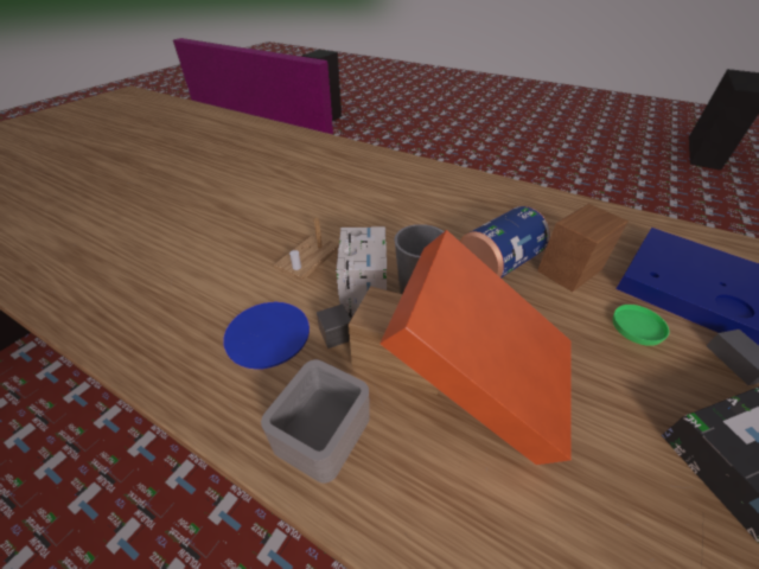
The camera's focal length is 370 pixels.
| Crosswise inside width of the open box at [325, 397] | 5.6 centimetres |
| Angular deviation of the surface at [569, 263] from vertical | 0 degrees |
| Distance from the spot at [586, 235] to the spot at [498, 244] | 10.4 centimetres |
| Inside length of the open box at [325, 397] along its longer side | 6.6 centimetres |
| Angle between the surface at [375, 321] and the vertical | 90 degrees |
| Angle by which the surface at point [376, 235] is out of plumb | 90 degrees |
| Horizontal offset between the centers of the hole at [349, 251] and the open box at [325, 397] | 18.0 centimetres |
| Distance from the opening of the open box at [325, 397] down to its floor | 4.2 centimetres |
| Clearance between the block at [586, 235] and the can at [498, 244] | 0.8 centimetres |
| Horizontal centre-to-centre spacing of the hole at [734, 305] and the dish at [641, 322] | 11.1 centimetres |
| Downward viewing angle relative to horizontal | 43 degrees |
